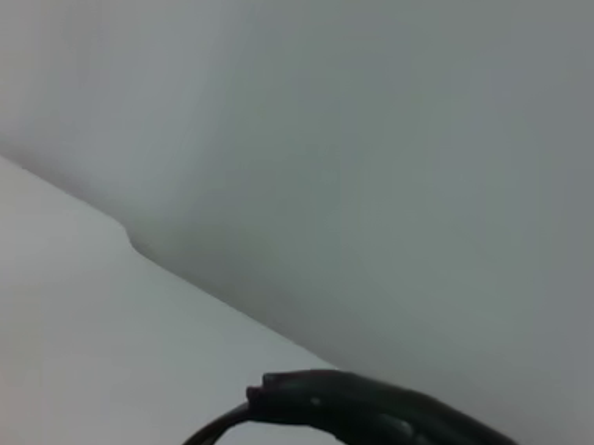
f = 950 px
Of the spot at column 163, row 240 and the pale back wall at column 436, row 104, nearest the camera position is the pale back wall at column 436, row 104.
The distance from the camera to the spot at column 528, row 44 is 466 mm.
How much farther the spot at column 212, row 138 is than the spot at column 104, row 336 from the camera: 103 mm.
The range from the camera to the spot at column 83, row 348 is 487 mm.
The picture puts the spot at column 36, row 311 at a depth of 515 mm.
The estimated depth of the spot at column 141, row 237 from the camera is 656 mm.
